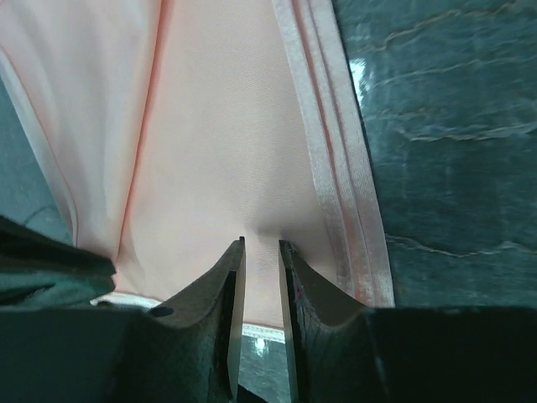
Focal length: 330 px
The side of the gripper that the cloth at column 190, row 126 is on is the left.
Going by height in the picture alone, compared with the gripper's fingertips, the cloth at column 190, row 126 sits higher.
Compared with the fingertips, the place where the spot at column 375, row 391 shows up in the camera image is lower.
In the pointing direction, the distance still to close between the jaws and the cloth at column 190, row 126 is 2 inches.
